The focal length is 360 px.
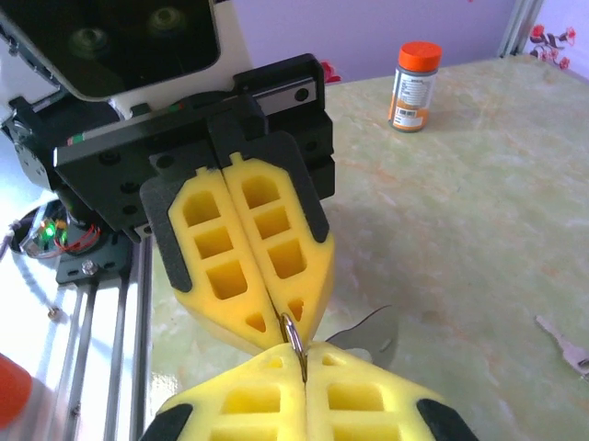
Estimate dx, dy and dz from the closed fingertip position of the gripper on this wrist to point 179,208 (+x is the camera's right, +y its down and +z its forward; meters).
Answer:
(-0.039, -0.041, 0.020)

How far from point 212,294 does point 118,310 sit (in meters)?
0.276

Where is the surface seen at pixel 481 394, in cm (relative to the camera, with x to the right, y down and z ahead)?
(14.0, 13.1, 26.8)

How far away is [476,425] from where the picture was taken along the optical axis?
254 millimetres

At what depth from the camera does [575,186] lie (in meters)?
0.422

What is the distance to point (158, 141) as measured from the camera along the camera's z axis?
0.407 ft

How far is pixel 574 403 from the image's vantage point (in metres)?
0.261

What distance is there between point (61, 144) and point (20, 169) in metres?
0.272

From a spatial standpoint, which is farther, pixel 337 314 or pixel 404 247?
pixel 404 247

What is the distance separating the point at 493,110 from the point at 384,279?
14.79 inches

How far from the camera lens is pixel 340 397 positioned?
7.2cm

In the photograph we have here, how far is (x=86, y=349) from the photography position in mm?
308

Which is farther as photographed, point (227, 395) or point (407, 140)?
point (407, 140)

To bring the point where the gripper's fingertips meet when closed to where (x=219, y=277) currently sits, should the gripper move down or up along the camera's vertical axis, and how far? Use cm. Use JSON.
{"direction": "up", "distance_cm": 1.9}

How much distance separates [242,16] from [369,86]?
0.805 ft

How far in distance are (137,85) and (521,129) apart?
0.556 m

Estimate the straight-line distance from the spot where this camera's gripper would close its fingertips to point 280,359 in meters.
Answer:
0.013

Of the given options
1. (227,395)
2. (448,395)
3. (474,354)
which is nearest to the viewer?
(227,395)

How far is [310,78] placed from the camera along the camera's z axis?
0.470 feet

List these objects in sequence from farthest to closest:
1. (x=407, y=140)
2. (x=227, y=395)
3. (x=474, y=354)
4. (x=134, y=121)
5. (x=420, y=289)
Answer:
(x=407, y=140), (x=420, y=289), (x=474, y=354), (x=134, y=121), (x=227, y=395)

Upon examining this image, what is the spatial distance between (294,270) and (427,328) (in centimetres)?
23.2

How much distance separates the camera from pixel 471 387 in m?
0.272

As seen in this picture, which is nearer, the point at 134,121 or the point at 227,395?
the point at 227,395

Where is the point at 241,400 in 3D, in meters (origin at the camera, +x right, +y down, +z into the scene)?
(-0.011, 0.037, 0.073)

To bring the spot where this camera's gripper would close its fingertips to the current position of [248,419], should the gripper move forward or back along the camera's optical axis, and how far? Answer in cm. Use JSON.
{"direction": "back", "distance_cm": 3.4}

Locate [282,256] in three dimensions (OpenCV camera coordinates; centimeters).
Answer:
(-0.4, 1.1, 11.4)

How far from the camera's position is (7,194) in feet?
1.524
